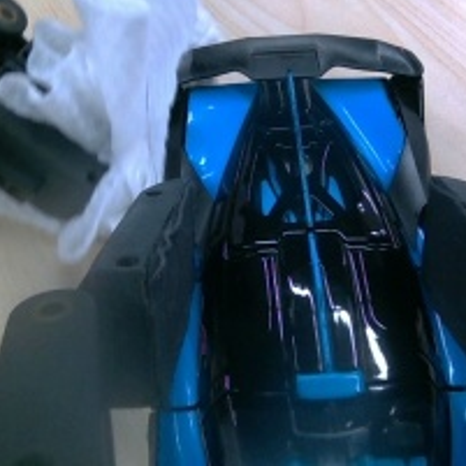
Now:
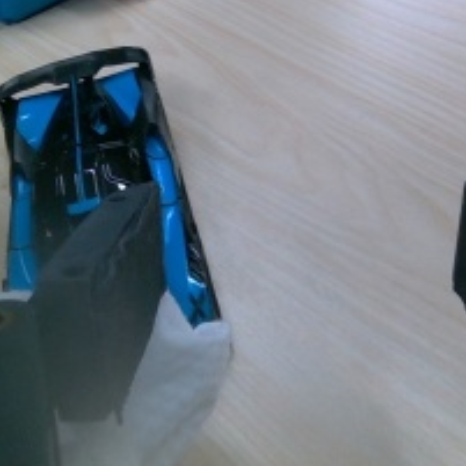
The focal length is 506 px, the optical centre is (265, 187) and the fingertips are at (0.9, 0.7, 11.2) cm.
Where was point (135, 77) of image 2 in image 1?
[388, 99]
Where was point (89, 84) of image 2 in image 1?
[302, 87]
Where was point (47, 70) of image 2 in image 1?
[239, 50]
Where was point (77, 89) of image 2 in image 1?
[294, 98]
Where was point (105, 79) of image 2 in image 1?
[324, 84]
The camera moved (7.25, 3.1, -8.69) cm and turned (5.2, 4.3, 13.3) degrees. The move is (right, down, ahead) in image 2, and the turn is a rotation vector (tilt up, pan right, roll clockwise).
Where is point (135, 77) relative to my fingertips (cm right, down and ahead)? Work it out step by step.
In image 1: (388, 99)
Lens distortion: small
With the camera's turn undone = (388, 99) rotated by (-5.2, -4.3, -13.3) degrees = (330, 125)
Disparity in x = 330 - 135 = 195 px
Pixels from centre = 330 - 265 = 65 px
Depth = (focal length · move right - pixels from centre · move ahead) / disparity = (506 · 7.25 - 65 · (-8.69)) / 195 = (3668.5 - (-564.85)) / 195 = 4233.35 / 195 = 21.7 cm
Right of the camera = (x - centre x) · depth / focal length = (135 - 265) · 21.7 / 506 = -5.6 cm
Down from the camera = (y - centre y) · depth / focal length = (77 - 187) · 21.7 / 506 = -4.7 cm
From the fingertips = (right, down, depth) - fingertips = (-5.6, -4.7, 21.7) - (0.9, 0.7, 11.2) = (-6.5, -5.4, 10.5) cm
Between the fingers? no
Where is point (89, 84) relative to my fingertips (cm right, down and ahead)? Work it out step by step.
In image 1: (302, 87)
Lens distortion: small
With the camera's turn undone = (302, 87) rotated by (-5.2, -4.3, -13.3) degrees = (246, 132)
Disparity in x = 246 - 89 = 157 px
Pixels from centre = 246 - 265 = -19 px
Depth = (focal length · move right - pixels from centre · move ahead) / disparity = (506 · 7.25 - (-19) · (-8.69)) / 157 = (3668.5 - 165.11) / 157 = 3503.39 / 157 = 22.3 cm
Right of the camera = (x - centre x) · depth / focal length = (89 - 265) · 22.3 / 506 = -7.8 cm
Down from the camera = (y - centre y) · depth / focal length = (84 - 187) · 22.3 / 506 = -4.5 cm
From the fingertips = (right, down, depth) - fingertips = (-7.8, -4.5, 22.3) - (0.9, 0.7, 11.2) = (-8.7, -5.2, 11.1) cm
Between the fingers? no
